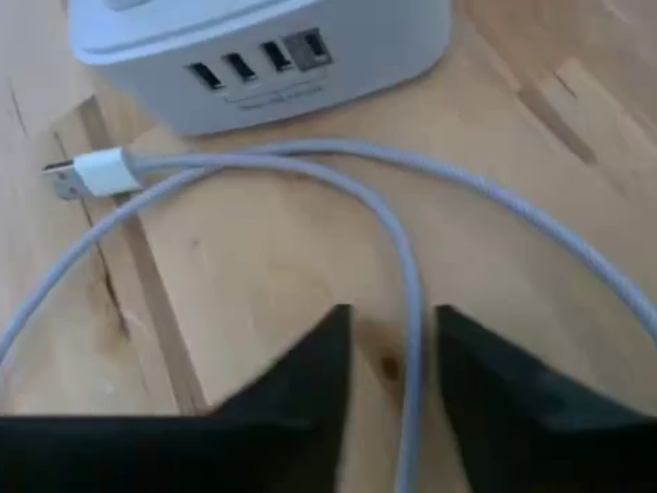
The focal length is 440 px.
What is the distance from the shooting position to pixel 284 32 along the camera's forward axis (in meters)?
0.102

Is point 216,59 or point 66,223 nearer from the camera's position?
point 216,59

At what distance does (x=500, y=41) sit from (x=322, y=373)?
0.106 m

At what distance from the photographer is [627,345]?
93 mm

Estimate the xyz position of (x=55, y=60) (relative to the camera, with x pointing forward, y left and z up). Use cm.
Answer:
(17.4, 10.3, 7.0)

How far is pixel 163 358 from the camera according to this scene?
5.20 inches

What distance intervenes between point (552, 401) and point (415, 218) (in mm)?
66

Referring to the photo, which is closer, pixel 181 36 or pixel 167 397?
pixel 181 36

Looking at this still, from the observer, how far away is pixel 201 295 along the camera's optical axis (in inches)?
5.23

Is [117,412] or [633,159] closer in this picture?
[633,159]

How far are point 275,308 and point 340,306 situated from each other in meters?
0.028

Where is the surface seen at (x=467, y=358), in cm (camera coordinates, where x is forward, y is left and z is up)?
(7.9, -2.5, -2.0)

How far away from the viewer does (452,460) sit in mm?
100

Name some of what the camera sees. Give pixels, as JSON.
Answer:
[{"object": "white cable", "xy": [411, 296]}]

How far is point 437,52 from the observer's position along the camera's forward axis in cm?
11.6

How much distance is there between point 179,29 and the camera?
0.100m

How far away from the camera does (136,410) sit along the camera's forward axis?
131 millimetres

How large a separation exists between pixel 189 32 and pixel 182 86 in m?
0.017
